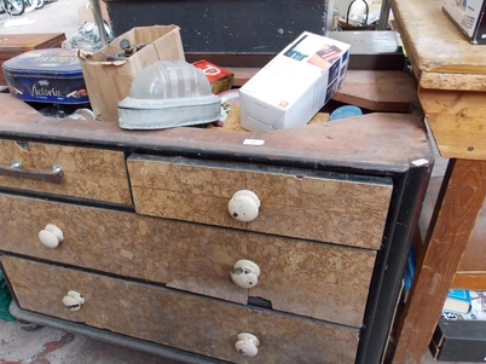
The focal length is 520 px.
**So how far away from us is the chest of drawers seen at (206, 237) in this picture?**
49.4 in

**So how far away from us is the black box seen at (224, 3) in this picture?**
60.0 in

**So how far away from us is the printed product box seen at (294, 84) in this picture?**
46.5 in

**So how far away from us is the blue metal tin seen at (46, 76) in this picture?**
54.0 in

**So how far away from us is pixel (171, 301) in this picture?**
56.2 in

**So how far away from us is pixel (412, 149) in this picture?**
41.5 in

